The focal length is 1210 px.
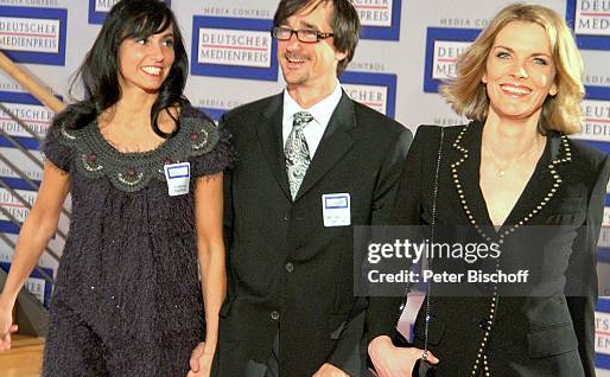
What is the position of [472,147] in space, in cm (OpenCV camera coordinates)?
(42, -10, 306)

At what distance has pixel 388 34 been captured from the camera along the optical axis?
18.5ft

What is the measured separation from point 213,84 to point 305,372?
2925 mm

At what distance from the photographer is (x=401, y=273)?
123 inches

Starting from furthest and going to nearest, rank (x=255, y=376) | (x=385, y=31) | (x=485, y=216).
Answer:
(x=385, y=31), (x=255, y=376), (x=485, y=216)

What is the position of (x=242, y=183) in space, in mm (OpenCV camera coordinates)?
(-189, -16, 3650)

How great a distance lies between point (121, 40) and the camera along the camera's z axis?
3720 mm

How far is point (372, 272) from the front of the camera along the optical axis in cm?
319

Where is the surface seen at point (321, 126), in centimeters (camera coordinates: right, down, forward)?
(5, -19, 363)

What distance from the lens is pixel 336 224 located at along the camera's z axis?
3.54 metres

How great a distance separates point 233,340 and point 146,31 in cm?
98

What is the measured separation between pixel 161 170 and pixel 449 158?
3.33ft

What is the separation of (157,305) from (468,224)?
1.13 m

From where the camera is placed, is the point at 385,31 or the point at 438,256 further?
the point at 385,31

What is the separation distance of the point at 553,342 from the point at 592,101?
2352mm

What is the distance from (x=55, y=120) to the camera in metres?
3.83

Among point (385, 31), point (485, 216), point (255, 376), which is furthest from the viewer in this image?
point (385, 31)

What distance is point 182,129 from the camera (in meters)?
3.75

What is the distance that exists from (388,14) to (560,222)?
2.82 m

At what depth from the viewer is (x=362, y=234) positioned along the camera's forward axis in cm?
350

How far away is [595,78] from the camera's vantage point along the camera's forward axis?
5.08m

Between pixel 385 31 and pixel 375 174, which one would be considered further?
pixel 385 31
